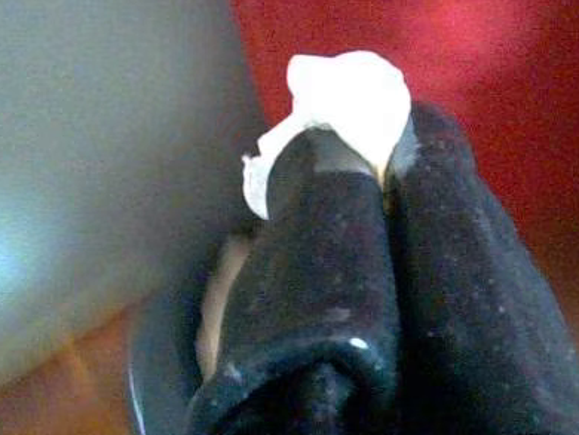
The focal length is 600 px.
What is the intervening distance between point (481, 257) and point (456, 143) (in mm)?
23

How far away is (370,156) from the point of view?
0.074m

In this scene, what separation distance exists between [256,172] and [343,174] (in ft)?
0.069

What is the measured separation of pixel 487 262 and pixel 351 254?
13 millimetres

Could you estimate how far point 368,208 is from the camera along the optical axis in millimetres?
62

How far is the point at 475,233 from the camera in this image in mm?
59

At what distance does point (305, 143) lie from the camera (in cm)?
7.8

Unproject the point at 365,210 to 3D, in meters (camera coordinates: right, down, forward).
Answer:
(0.008, -0.001, 0.062)

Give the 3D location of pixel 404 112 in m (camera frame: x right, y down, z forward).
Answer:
(0.016, -0.014, 0.081)

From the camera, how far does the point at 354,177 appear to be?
2.64 inches

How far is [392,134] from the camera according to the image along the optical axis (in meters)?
0.077

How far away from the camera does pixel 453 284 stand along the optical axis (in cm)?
5.5

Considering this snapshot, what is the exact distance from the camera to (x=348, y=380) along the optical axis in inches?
2.17
